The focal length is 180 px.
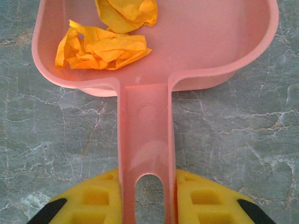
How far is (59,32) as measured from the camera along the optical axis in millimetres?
127

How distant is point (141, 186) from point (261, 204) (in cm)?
7.9

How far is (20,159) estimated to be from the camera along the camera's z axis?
13.1 cm

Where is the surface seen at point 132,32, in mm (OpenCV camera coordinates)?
(-14, -56, 131)

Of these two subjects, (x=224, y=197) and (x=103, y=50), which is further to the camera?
(x=103, y=50)

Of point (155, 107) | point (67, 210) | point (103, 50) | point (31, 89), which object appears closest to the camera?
point (67, 210)

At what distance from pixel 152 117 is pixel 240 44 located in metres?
0.077

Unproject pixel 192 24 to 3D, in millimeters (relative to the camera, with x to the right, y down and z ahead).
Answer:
(29, -60, 126)

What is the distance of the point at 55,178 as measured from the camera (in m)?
0.127

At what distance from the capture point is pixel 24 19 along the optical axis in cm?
14.3

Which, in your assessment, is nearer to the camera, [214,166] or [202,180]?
[202,180]

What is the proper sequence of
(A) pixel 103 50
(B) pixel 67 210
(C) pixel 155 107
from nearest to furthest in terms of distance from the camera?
(B) pixel 67 210 → (C) pixel 155 107 → (A) pixel 103 50

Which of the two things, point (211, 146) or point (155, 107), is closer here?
point (155, 107)

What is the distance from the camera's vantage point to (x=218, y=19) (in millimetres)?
125

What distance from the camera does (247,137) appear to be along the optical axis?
0.401 feet

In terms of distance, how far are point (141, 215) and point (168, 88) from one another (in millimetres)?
89

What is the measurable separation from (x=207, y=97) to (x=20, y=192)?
0.147m

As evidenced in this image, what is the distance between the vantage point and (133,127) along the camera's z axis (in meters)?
0.090

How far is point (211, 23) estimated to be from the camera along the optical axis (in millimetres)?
125

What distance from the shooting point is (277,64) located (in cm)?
12.6

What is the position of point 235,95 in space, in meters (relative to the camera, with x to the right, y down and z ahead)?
(0.058, -0.010, 0.126)

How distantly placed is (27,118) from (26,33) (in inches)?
2.64

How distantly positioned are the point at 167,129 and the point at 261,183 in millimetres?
81
